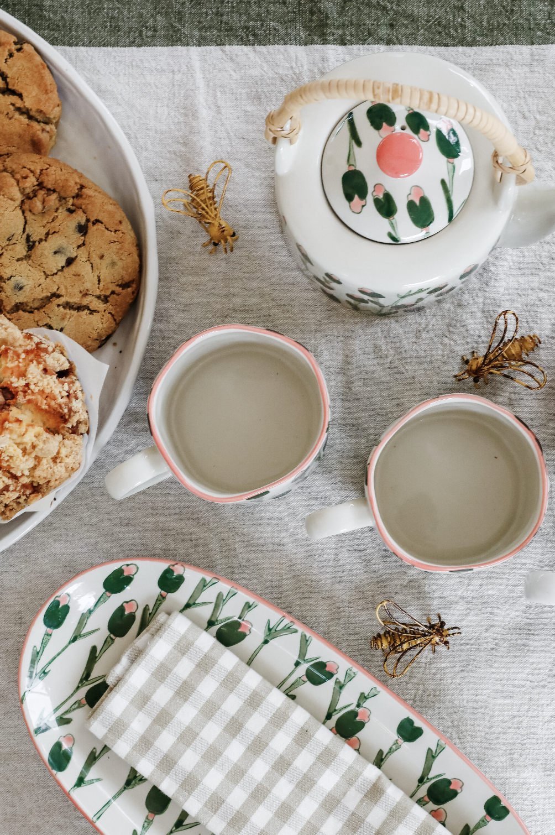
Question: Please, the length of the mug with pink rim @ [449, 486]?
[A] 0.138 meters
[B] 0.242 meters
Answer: A

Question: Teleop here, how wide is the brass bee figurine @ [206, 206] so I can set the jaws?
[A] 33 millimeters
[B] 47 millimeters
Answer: A

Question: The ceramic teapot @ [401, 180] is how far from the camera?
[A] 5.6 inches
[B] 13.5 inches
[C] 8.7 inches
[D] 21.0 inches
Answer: B

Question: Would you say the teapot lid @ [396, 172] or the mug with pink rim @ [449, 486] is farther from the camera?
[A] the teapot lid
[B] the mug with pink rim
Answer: B

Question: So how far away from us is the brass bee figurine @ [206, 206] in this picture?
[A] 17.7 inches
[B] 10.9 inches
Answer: A

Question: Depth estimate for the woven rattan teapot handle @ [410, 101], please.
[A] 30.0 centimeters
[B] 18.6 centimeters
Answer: A

